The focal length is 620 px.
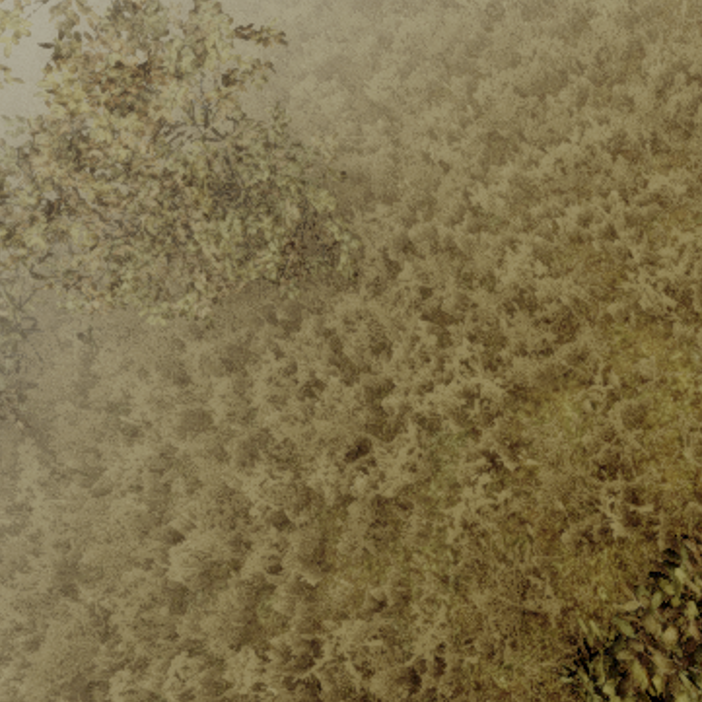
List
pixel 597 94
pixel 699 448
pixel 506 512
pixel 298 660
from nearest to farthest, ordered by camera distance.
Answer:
pixel 699 448, pixel 506 512, pixel 298 660, pixel 597 94

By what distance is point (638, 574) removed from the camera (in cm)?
452

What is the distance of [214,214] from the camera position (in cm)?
633

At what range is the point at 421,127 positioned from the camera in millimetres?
7438

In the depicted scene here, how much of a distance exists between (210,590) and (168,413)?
7.10ft

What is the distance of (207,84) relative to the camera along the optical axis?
1091 centimetres

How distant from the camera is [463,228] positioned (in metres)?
6.60

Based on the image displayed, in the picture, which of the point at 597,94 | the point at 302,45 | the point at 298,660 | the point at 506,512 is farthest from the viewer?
the point at 302,45

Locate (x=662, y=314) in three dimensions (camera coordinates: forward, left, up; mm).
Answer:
(5170, -2771, 327)

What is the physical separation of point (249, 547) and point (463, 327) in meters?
3.17

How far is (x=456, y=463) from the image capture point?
233 inches

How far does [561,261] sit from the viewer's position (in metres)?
6.06

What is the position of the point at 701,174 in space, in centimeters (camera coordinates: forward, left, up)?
(552, -344, 174)

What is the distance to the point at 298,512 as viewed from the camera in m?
6.67

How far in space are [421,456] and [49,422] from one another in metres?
6.17

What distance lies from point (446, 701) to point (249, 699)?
179 cm

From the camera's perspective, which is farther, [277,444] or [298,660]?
[277,444]

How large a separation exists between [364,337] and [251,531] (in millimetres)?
2254

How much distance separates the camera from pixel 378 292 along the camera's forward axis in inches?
288

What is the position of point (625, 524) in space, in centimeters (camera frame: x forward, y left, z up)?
(471, -214, -133)

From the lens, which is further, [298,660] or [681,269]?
[298,660]

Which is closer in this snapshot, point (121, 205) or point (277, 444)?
point (121, 205)

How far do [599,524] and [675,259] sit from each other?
232 cm
